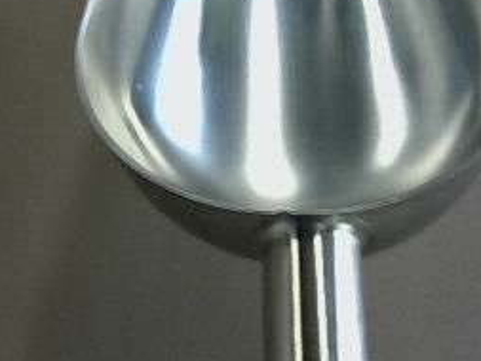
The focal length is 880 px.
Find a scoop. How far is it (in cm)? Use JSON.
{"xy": [303, 38], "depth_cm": 18.4}
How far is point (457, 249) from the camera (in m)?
0.27
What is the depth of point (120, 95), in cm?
17.4
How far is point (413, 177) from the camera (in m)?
0.17
